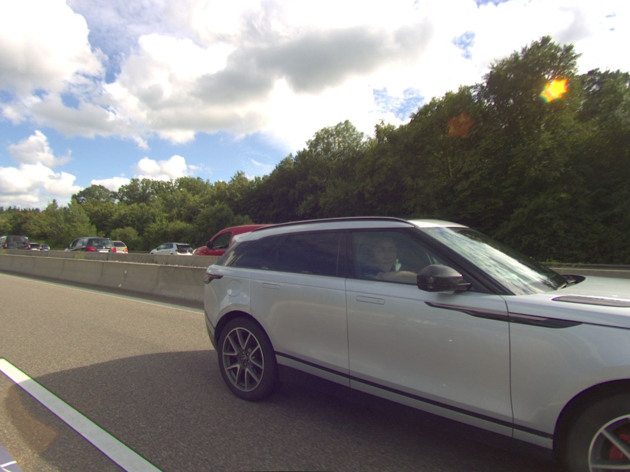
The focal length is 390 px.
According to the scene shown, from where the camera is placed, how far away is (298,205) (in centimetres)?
5981

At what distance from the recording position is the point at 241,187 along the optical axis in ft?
234

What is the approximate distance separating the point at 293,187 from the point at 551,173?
3494cm

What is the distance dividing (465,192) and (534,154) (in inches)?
269

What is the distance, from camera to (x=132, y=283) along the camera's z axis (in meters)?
11.2

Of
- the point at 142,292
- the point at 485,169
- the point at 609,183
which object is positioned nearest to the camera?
the point at 142,292

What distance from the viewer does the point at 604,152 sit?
3793 cm

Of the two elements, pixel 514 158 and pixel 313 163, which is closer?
pixel 514 158

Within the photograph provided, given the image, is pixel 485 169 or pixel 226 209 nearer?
pixel 485 169

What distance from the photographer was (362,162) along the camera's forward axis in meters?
46.2

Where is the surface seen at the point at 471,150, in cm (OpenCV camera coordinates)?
(1510, -809, 3922)

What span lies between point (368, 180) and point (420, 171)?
5.70 m

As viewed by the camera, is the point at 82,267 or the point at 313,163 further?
the point at 313,163

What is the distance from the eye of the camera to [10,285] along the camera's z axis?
516 inches

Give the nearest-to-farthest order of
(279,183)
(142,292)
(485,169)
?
(142,292)
(485,169)
(279,183)

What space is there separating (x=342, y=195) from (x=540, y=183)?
19.4 m

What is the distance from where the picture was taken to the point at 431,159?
44156 mm

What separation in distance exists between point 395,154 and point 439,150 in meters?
5.44

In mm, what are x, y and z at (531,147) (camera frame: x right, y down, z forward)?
(18060, -7201, 34247)

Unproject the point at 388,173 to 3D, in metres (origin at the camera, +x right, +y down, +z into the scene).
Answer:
(7.74, -6.50, 42.31)

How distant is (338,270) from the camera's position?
3738 mm

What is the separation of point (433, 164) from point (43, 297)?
3938 centimetres

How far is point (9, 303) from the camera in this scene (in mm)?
9198
